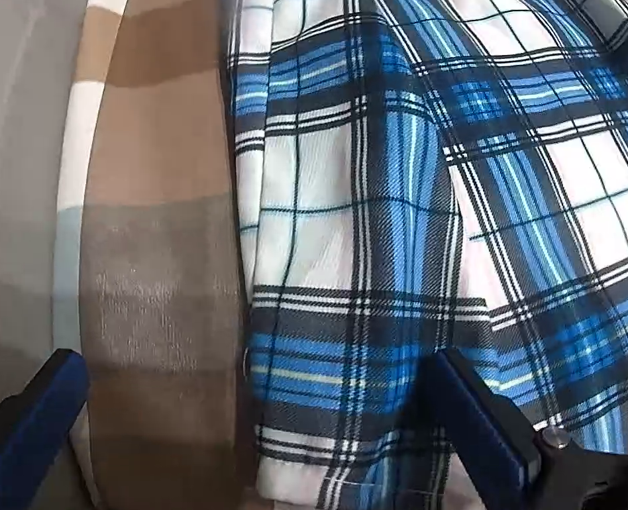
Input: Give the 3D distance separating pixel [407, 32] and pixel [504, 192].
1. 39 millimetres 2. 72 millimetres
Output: 2
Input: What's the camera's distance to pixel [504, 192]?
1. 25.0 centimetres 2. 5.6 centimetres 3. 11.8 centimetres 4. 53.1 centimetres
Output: 3
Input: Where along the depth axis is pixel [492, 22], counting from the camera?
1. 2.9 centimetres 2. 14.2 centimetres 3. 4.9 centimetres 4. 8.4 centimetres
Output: 2
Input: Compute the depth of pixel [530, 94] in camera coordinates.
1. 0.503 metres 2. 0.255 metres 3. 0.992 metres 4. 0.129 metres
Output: 4
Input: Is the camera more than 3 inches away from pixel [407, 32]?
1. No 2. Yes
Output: 2
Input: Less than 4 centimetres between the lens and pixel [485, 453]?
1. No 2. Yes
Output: 1
